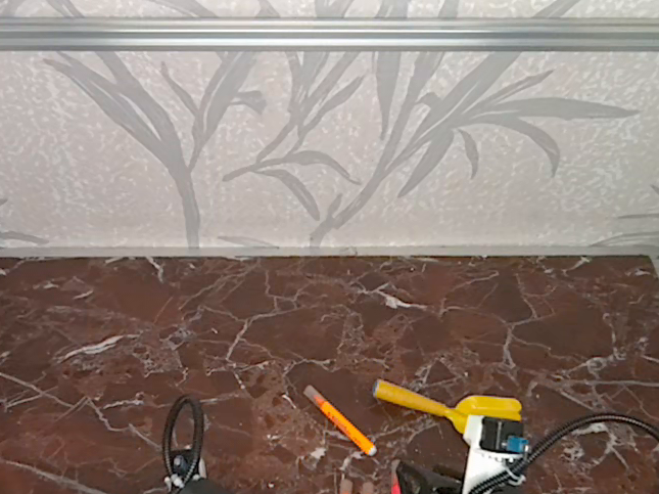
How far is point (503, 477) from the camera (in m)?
0.674
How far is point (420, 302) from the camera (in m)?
1.176
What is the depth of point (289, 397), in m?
1.063
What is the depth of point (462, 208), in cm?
122.4
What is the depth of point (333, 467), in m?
0.990
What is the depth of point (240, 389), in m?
1.075
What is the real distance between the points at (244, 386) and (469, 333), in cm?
35.2
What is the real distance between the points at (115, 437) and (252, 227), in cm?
42.3
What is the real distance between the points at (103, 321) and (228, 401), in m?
0.245
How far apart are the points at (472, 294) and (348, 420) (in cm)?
32.0
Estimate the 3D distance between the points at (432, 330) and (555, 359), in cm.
18.3
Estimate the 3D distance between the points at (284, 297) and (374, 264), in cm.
16.2
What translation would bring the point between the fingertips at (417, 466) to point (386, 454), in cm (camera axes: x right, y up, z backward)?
-0.6, -2.3, -20.2
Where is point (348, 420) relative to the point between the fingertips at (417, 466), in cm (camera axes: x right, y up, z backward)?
-5.4, 1.9, -22.6
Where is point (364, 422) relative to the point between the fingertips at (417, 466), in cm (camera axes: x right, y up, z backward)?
-3.3, 1.5, -23.1
